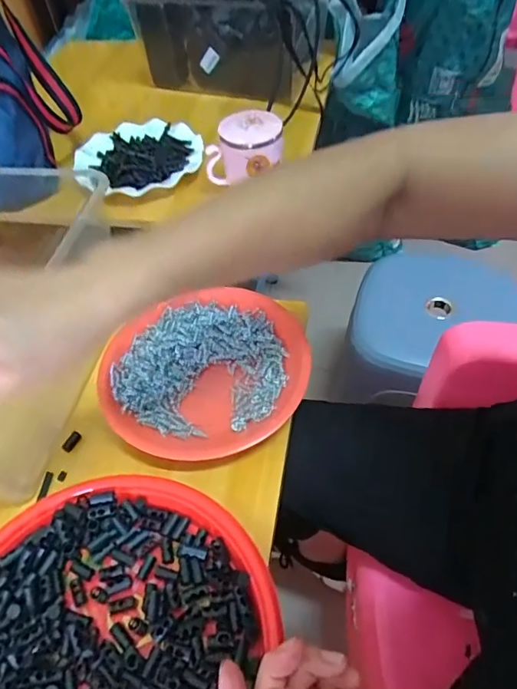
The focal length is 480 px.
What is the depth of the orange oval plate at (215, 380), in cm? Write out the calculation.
Endpoints: (96, 375), (310, 375)
Actual size ≈ 20.6 cm
Apparent size = 310 - 96 = 214 px
Distance from the camera = focal length · actual size / apparent size = 480 · 20.6 / 214 = 46.2 cm
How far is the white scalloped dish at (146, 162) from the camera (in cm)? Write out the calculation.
Endpoints: (74, 169), (199, 134)
Actual size ≈ 19.0 cm
Apparent size = √((199 - 74)² + (169 - 134)²) = 130 px
Distance from the camera = focal length · actual size / apparent size = 480 · 19.0 / 130 = 70.2 cm
